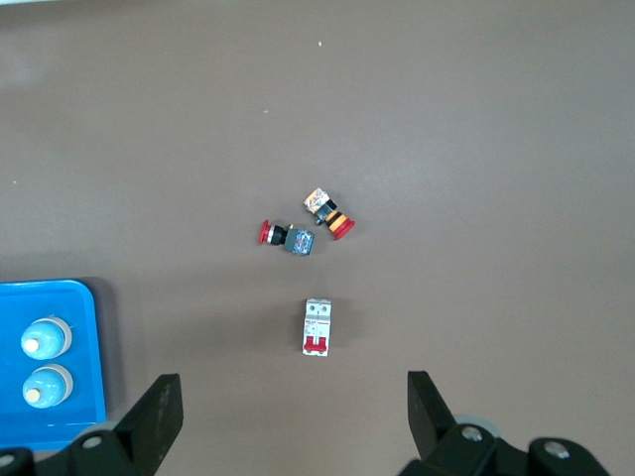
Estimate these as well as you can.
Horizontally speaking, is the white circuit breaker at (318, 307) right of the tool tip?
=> yes
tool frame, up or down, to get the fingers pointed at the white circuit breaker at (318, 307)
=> down
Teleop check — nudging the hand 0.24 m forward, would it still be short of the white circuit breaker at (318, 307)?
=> yes
